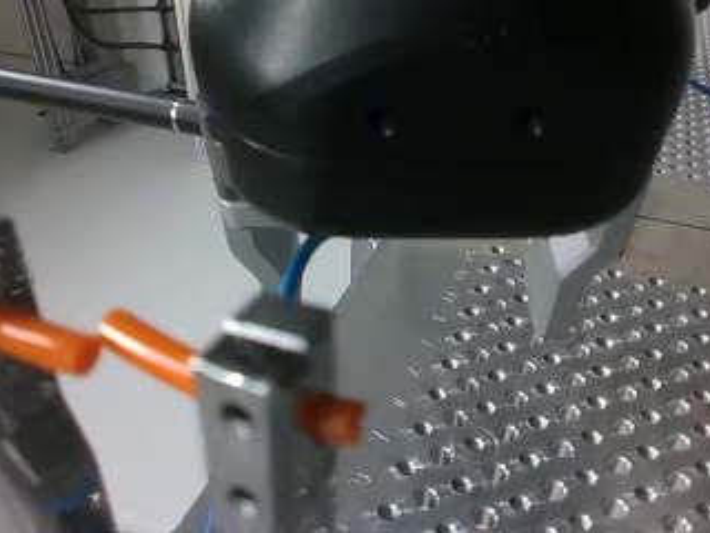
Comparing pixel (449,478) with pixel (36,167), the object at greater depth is pixel (36,167).
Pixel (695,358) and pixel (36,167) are 213.7cm apart.
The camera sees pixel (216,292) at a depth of 157.4cm.
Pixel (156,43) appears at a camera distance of 216.9cm.
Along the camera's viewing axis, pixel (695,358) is 29.0cm out.
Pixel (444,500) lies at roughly 22.6cm from the camera.
